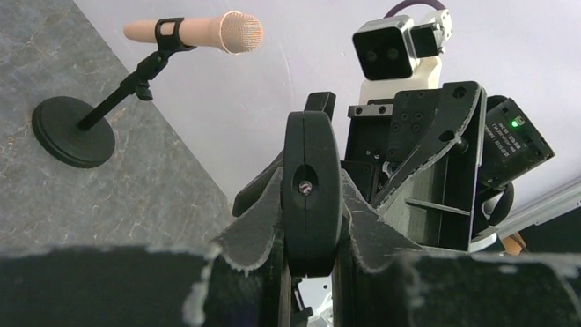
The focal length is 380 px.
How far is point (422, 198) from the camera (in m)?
0.204
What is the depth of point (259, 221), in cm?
9.5
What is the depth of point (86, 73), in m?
0.640
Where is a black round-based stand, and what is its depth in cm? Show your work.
Position in the image: (83, 148)
Edges: (43, 102), (103, 162)
Span in pixels = sqrt((103 - 43)^2 + (162 - 102)^2) = 85 px
Physical span ≈ 11.3 cm
Depth = focal length * physical span / span in pixels = 380 * 11.3 / 85 = 50.5 cm
